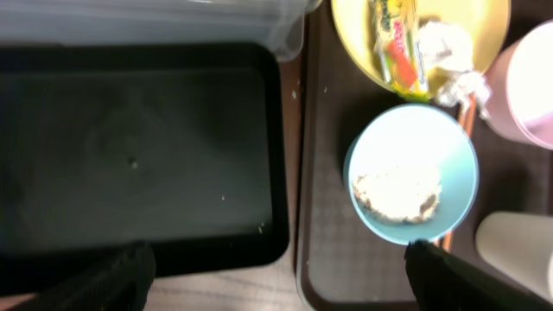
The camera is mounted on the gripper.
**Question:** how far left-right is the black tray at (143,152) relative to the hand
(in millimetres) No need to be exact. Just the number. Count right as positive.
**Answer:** -123

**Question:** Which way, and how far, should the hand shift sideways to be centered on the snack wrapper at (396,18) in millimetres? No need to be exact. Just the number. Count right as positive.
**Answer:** +112

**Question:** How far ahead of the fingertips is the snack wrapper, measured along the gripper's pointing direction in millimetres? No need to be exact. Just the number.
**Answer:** 226

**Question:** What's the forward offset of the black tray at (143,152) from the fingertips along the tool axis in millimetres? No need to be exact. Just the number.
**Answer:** 159

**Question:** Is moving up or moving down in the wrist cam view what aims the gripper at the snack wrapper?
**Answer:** up

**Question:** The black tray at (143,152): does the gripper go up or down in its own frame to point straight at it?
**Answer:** down

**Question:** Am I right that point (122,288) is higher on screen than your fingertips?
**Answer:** no

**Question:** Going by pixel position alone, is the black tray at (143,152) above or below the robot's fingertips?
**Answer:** above

